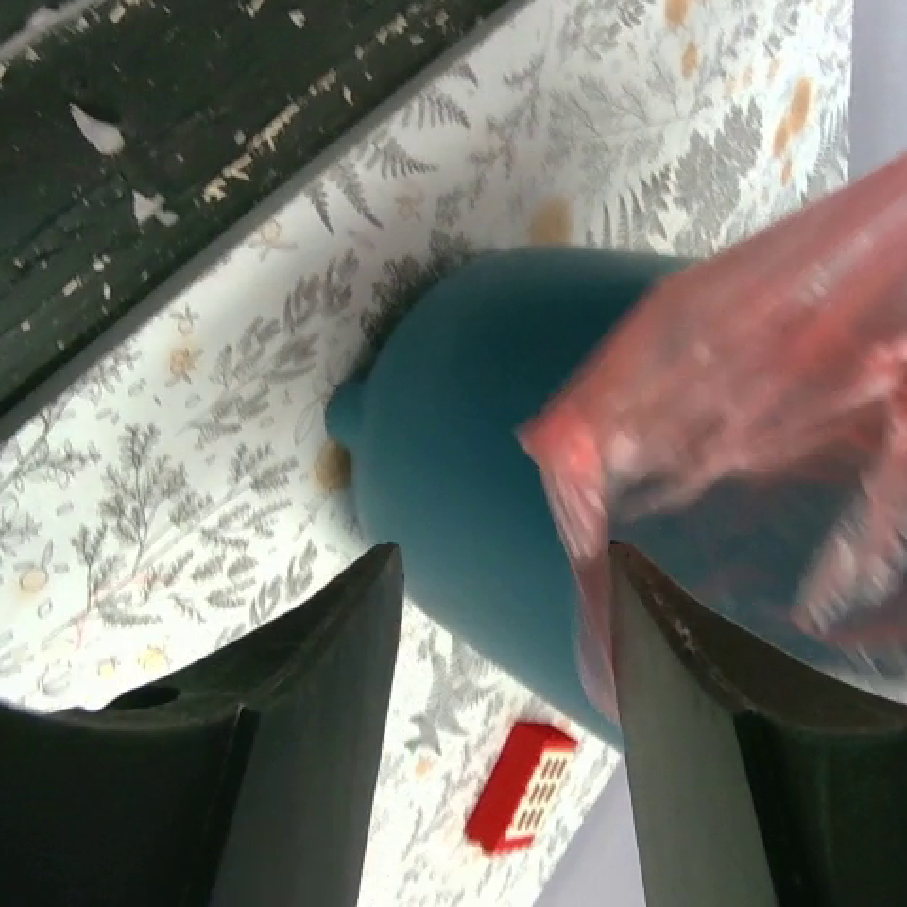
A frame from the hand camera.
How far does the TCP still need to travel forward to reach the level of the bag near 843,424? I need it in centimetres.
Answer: About 5.3cm
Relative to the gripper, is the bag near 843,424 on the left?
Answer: No
